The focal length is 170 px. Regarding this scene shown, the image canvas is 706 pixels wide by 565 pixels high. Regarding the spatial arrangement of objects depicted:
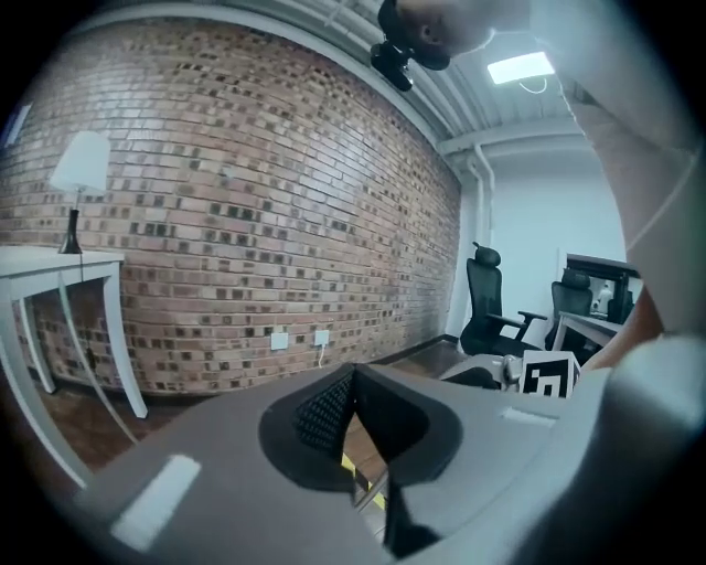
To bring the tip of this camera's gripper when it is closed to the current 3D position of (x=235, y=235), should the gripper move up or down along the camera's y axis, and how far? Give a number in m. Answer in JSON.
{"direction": "up", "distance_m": 0.253}

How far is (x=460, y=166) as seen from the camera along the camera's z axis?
6.255ft

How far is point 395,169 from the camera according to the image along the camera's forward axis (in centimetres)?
116.4

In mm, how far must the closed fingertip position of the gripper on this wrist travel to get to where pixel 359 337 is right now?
1101

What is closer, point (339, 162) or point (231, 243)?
point (231, 243)

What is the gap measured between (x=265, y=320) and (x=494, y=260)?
1698 mm

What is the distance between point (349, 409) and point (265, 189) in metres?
0.871

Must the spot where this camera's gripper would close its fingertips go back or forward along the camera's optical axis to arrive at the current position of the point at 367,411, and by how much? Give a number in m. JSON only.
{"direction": "back", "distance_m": 0.022}

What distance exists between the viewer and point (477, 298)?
3.339 ft

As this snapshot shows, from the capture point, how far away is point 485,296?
1.063m

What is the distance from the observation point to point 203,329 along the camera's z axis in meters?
0.582

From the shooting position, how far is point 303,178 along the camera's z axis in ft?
2.521

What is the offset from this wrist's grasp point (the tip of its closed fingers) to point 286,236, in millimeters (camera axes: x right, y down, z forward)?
(-329, -271, 659)

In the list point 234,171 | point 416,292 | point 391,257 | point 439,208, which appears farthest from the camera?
point 439,208

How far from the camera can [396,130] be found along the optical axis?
112.8 cm

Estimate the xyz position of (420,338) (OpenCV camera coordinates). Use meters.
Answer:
(0.781, 0.648, 1.747)

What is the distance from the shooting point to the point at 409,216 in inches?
52.49

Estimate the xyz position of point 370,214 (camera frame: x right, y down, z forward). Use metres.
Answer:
(0.123, -0.449, 1.070)

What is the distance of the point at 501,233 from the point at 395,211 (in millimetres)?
1544

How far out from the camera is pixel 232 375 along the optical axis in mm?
667

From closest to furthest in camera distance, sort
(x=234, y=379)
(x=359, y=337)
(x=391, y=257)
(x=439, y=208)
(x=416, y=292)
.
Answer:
(x=234, y=379) → (x=359, y=337) → (x=391, y=257) → (x=416, y=292) → (x=439, y=208)

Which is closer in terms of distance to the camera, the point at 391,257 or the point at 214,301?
the point at 214,301

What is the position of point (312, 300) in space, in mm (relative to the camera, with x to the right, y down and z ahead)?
(-216, 109, 903)

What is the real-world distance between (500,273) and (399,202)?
3.528 ft

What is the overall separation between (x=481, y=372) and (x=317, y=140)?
1.158 metres

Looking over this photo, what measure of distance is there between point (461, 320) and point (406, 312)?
3.922 feet

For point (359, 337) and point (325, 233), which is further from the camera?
point (359, 337)
